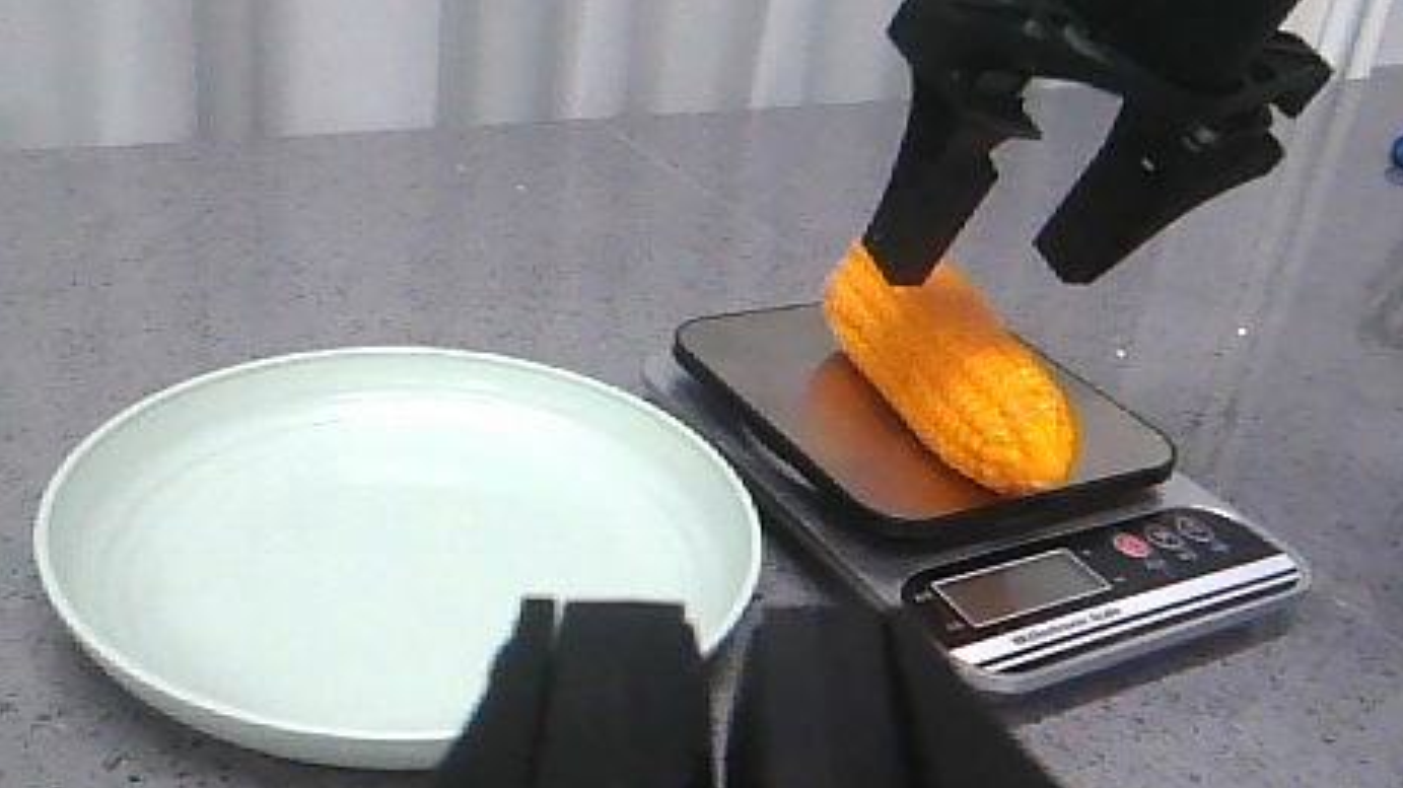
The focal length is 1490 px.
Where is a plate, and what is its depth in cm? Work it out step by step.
Location: (296, 546)
Edges: (34, 556), (759, 556)
Size in pixels = 759 - 34 = 725 px
True size ≈ 19.3 cm
Distance from the camera = focal length × true size / size in pixels = 1490 × 19.3 / 725 = 39.7 cm
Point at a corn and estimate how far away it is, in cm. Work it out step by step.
Location: (932, 348)
Edges: (901, 414), (1002, 322)
Size in pixels = √((1002 - 901)² + (414 - 322)²) = 137 px
True size ≈ 4.5 cm
Distance from the camera = focal length × true size / size in pixels = 1490 × 4.5 / 137 = 48.9 cm
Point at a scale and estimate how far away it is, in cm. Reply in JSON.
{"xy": [1097, 570], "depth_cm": 45.5}
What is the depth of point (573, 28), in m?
0.823
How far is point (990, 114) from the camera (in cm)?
42.5
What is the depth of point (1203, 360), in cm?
65.9
